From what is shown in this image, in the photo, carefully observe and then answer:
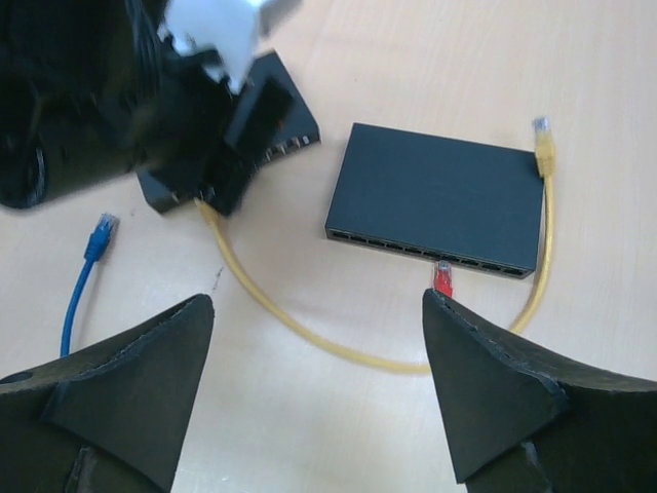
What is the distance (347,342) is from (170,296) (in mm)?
148

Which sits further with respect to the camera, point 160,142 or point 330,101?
point 330,101

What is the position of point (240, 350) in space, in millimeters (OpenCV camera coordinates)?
(-68, 77, 309)

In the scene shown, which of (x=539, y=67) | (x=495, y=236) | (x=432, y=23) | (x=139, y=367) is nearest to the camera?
(x=139, y=367)

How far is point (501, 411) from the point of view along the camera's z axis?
0.269 ft

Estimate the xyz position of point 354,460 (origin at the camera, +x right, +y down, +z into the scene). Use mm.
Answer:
(17, 145, 276)

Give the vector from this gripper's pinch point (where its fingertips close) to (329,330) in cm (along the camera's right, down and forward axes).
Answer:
(0.4, 4.2, 16.1)

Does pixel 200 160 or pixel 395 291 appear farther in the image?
pixel 395 291

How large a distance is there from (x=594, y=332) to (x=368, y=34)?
0.341m

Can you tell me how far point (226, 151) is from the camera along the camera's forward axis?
25.5 cm

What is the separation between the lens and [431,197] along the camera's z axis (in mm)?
316

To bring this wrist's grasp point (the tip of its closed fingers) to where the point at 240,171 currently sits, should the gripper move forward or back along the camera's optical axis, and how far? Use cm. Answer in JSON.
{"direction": "forward", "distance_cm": 11.4}

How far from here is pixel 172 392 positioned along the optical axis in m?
0.113

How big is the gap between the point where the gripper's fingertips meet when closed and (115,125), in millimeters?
115

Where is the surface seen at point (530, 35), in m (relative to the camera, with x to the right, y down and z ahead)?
(0.196, -0.210, 0.394)

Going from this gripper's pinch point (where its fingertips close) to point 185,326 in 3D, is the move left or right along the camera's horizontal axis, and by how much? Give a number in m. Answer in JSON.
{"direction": "left", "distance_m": 0.039}

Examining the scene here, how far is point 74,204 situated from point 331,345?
268 mm

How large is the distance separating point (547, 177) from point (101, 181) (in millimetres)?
324

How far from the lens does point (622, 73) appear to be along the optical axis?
0.369 metres

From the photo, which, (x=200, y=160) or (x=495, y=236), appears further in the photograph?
(x=495, y=236)

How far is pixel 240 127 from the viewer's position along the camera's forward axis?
0.841 feet

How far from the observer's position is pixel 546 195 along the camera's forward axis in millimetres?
331

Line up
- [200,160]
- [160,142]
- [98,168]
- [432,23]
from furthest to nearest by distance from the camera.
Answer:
[432,23]
[200,160]
[160,142]
[98,168]

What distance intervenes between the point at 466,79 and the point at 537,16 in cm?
10.8

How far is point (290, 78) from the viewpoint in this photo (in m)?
0.375

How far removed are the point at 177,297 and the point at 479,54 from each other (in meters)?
0.358

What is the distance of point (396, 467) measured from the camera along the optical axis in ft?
0.894
